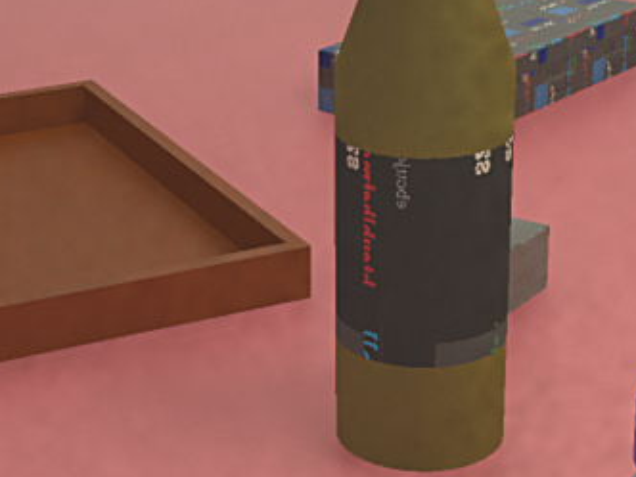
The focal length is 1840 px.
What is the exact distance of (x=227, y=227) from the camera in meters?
0.832

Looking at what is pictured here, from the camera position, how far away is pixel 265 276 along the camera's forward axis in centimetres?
76.6

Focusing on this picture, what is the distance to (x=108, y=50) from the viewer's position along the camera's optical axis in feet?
3.695

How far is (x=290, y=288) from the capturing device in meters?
0.774

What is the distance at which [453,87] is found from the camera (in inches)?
23.29

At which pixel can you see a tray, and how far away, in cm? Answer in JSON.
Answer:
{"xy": [41, 225], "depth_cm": 85.1}

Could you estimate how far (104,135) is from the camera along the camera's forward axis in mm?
965

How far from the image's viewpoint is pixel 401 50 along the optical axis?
0.592m

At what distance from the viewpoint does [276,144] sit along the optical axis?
0.961m

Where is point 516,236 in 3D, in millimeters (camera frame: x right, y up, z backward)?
(81, 1, -765)

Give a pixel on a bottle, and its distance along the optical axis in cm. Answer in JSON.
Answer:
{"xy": [424, 156], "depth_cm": 59.9}

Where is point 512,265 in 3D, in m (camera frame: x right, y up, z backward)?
(0.078, -0.011, -0.756)
